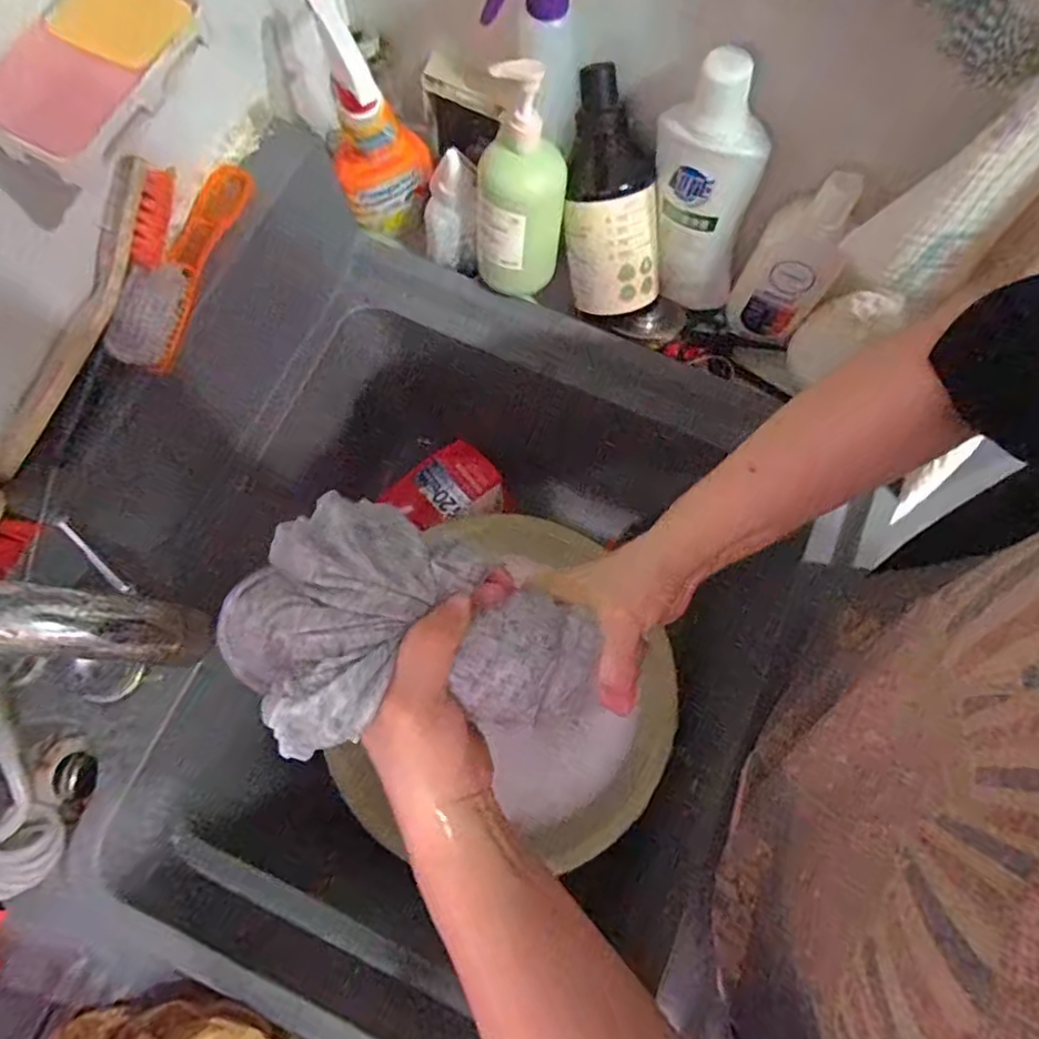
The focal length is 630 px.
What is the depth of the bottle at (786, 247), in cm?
57.7
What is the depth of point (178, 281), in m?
0.47
